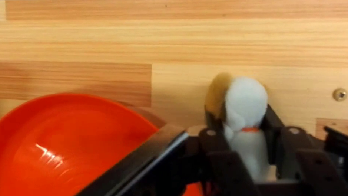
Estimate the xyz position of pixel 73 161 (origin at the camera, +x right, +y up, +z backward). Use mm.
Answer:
(-76, -48, -215)

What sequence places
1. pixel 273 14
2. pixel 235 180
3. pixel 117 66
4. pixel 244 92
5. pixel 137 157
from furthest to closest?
pixel 117 66, pixel 273 14, pixel 244 92, pixel 137 157, pixel 235 180

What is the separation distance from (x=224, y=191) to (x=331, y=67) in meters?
0.13

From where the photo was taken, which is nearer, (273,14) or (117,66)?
(273,14)

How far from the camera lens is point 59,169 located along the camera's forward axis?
219 millimetres

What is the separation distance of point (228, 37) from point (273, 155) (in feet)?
0.27

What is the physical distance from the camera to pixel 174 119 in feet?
0.64

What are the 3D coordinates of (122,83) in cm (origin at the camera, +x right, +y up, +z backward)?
(-3.7, 1.1, -20.1)

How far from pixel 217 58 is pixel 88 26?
9.7 cm

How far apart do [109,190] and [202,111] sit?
0.354 ft

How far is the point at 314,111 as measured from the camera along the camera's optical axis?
0.17 metres

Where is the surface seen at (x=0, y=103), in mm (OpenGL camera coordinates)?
(-139, -4, -230)

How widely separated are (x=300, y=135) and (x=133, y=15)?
134mm

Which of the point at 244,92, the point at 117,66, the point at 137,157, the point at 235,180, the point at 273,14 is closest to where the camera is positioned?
the point at 235,180

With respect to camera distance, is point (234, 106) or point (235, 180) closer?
point (235, 180)

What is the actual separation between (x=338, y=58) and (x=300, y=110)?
0.04 metres

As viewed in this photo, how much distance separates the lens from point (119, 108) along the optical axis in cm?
18.9

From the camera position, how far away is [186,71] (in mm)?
187

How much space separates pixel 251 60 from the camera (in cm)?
17.5

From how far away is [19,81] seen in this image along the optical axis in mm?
223

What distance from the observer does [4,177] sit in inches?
9.00

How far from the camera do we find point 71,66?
20.9cm

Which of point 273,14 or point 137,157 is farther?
point 273,14
